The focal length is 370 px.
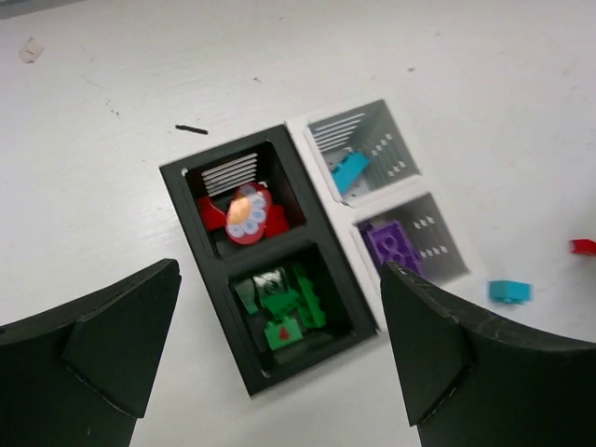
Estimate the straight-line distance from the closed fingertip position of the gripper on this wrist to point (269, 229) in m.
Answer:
0.219

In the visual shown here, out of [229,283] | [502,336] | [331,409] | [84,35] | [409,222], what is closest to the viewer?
[502,336]

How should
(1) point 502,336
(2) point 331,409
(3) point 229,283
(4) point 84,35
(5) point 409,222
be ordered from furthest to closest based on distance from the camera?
(4) point 84,35 > (2) point 331,409 > (5) point 409,222 > (3) point 229,283 > (1) point 502,336

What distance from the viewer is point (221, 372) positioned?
0.383m

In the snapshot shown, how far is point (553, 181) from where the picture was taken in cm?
47.9

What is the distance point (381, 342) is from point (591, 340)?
0.879 feet

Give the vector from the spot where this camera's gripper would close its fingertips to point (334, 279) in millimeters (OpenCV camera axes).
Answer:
(39, 24, 135)

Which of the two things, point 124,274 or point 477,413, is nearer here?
point 477,413

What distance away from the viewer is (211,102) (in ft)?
1.443

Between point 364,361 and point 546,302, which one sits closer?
point 364,361

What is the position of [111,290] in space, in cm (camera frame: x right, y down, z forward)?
(-5.3, 1.9, 10.7)

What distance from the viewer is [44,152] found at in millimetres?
404

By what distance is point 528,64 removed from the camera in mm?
511

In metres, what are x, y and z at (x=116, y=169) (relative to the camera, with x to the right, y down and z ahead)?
(-0.196, -0.064, 0.410)

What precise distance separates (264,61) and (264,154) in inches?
7.78

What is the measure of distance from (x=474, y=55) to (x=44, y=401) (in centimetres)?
59.3

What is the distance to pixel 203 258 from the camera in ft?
0.903

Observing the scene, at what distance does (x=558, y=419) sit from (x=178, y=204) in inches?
10.39

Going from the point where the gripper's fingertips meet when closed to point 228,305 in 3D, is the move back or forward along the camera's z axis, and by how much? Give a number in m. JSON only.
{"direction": "forward", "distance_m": 0.122}

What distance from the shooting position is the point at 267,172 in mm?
367

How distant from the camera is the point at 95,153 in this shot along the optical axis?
41.1cm

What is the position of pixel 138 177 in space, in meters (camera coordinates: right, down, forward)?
(-0.172, -0.056, 0.411)

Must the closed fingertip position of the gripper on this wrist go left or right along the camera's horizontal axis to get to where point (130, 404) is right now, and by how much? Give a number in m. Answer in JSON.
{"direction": "left", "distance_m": 0.043}

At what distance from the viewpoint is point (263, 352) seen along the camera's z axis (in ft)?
1.139

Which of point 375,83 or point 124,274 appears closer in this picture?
point 124,274

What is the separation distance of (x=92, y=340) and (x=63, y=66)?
1.503 ft

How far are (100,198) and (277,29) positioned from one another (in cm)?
30.5
